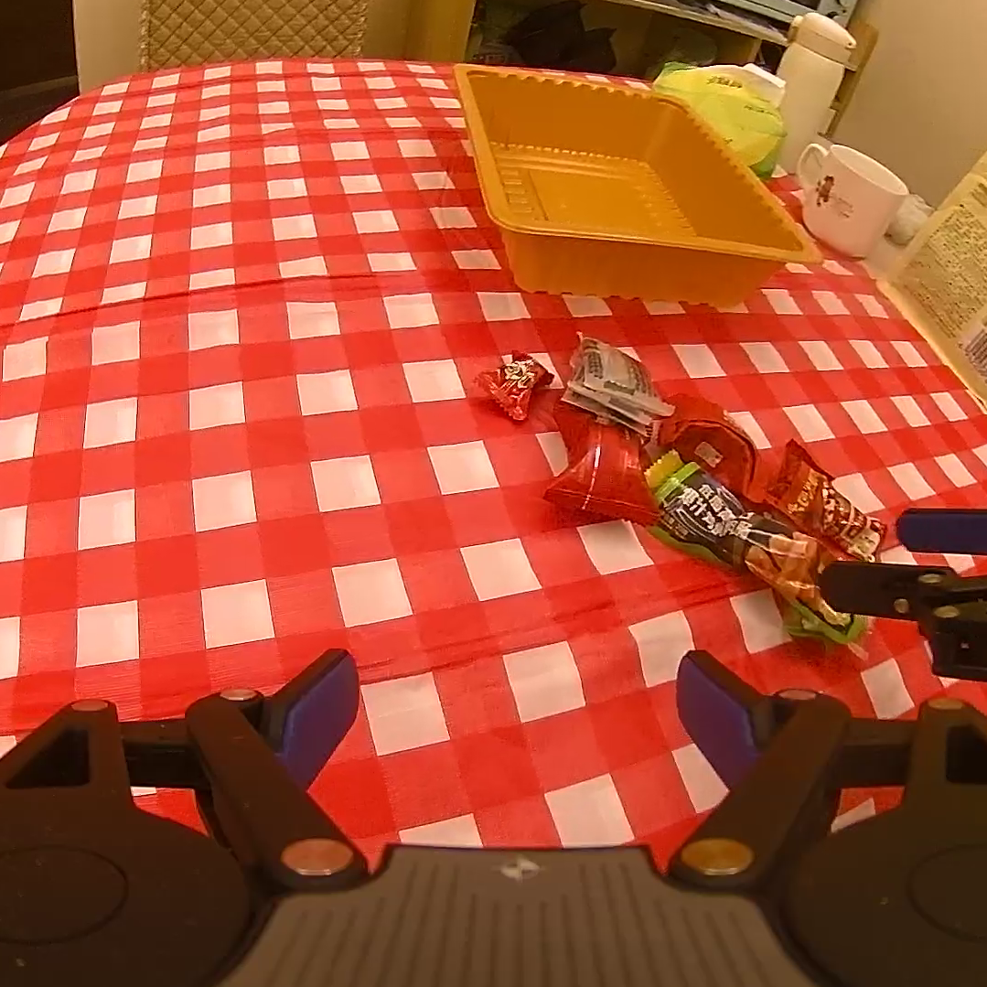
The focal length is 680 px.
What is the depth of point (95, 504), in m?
0.262
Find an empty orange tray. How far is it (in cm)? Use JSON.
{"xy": [628, 183], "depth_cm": 53.4}
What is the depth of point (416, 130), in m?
0.523
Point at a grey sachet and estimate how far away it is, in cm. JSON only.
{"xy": [610, 378], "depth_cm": 30.6}
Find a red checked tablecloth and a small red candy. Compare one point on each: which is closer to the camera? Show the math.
Red checked tablecloth: at (171, 430), depth ~ 29.4 cm
Small red candy: at (509, 381), depth ~ 33.5 cm
Compare the depths: 29.4 < 33.5
Answer: red checked tablecloth
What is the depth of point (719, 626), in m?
0.288
